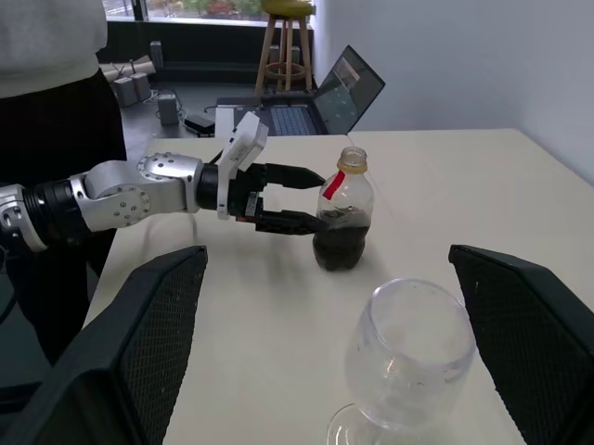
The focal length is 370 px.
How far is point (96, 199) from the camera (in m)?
0.351
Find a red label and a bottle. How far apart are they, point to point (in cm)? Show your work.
Red label: pixel (335, 184), depth ~ 39.2 cm
Bottle: pixel (345, 201), depth ~ 39.3 cm
Gap in the image plane ~ 2.1 cm
Depth gap = 39.3 - 39.2 = 0.1 cm
Total distance = sqrt(gap in the image plane**2 + depth gap**2) = sqrt(2.1**2 + 0.1**2) = 2.1 cm
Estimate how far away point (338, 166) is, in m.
0.388
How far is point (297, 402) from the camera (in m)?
0.327
